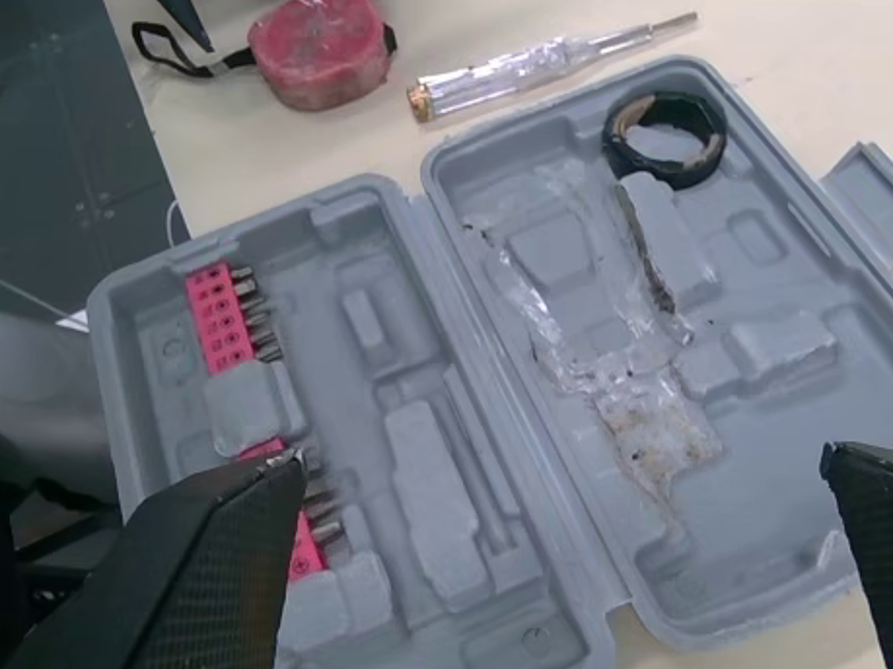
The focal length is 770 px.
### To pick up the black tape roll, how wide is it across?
45mm

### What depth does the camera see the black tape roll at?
292mm

